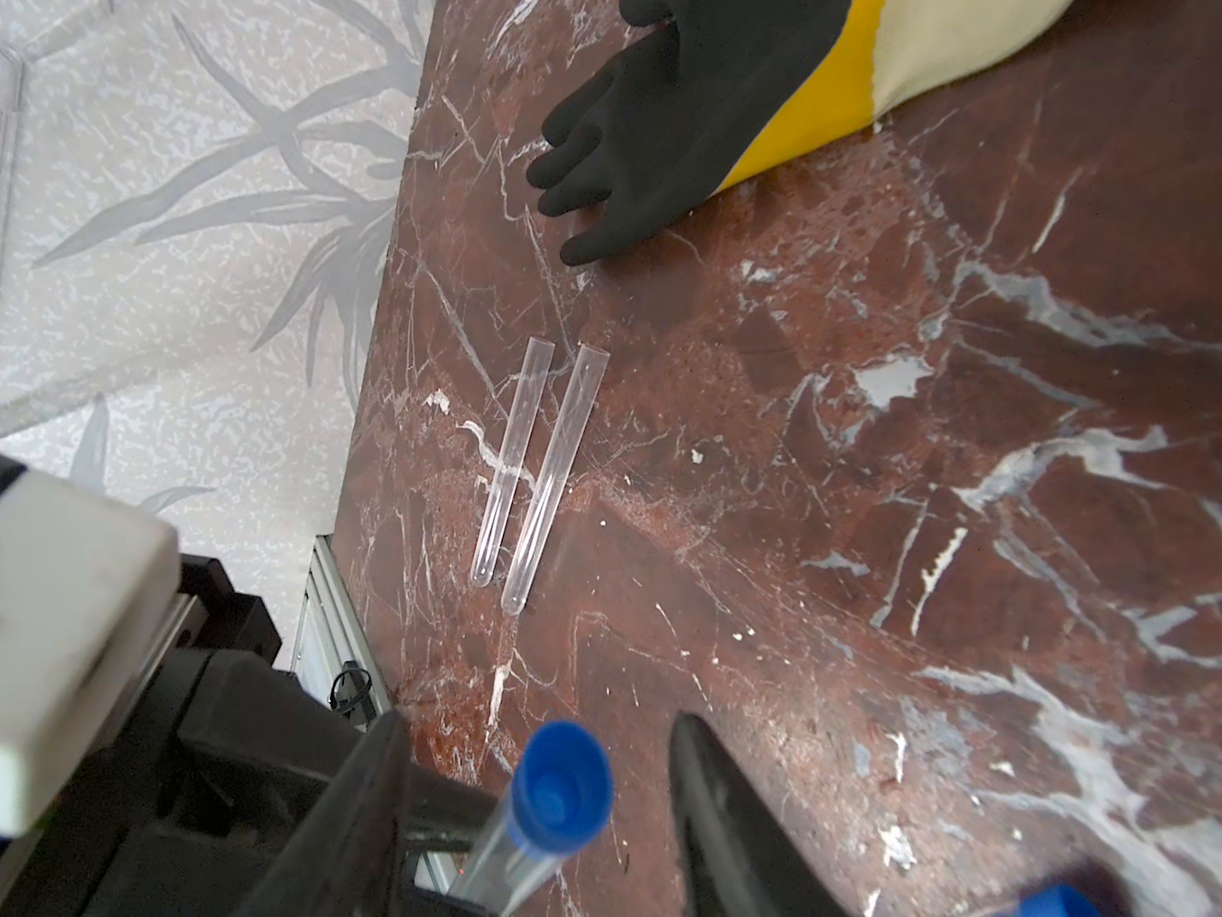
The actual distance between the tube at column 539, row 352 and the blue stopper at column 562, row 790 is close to 265 mm.
